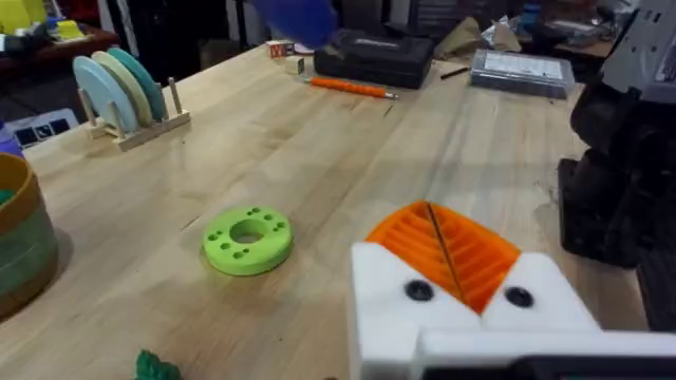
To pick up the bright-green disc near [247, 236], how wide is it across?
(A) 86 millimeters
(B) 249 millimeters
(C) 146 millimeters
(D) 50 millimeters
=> (A)
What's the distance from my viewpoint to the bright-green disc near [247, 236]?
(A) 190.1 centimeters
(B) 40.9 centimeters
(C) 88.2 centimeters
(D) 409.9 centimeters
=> (B)
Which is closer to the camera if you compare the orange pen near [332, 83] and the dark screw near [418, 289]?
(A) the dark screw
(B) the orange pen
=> (A)
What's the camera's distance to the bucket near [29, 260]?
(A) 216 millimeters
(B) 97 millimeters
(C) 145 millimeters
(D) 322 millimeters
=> (D)
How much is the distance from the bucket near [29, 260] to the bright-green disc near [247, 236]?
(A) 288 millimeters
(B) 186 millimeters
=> (B)
